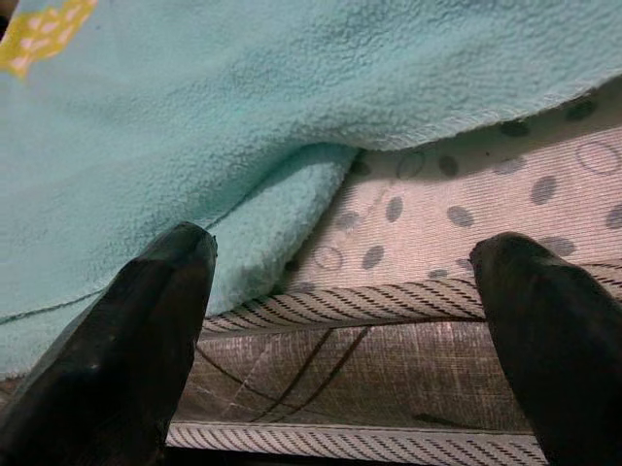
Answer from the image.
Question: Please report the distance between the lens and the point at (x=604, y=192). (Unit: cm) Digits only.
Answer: 10

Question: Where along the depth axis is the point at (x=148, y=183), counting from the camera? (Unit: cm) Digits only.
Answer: 16

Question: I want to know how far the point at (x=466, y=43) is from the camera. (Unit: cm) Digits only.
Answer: 11

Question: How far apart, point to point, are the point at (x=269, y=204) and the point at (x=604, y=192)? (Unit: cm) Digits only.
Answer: 9

